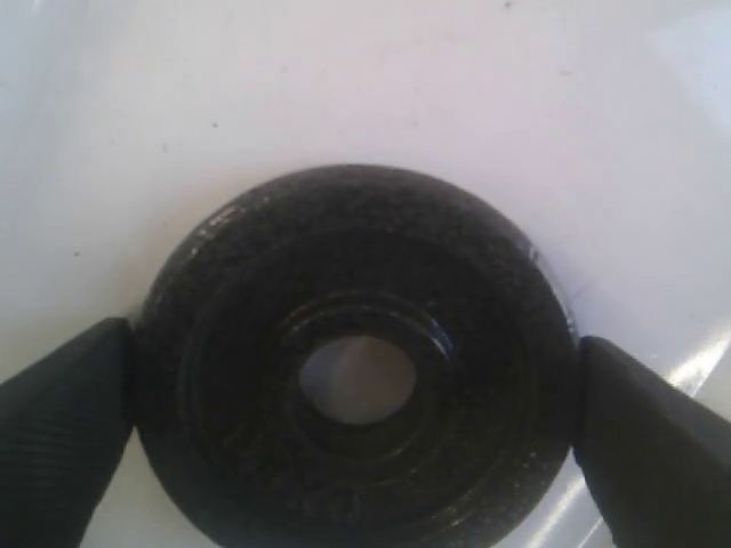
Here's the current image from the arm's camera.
<question>Which way should a virtual pan shift the view, right or left, so that the black plate at (229, 341) drifts toward the edge?</question>
<answer>right</answer>
<question>After a vertical flip of this frame, where would the black plate at (229, 341) appear: right or left?</question>
<answer>left</answer>
